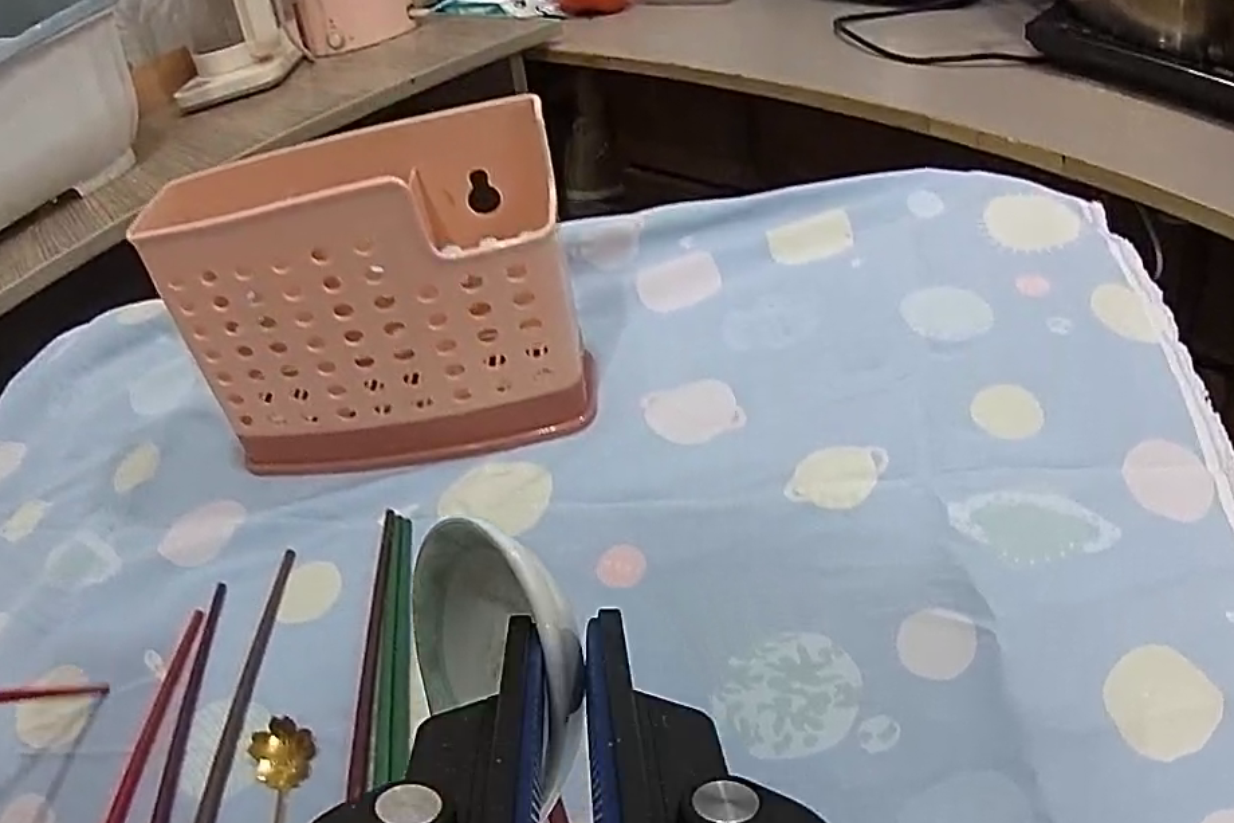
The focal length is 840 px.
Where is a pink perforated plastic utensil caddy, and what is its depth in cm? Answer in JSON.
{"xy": [370, 302], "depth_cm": 34.0}
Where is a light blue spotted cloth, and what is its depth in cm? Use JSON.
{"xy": [899, 489], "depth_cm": 32.1}
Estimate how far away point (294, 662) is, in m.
0.323
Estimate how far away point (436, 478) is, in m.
0.385
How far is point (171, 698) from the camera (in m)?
0.318
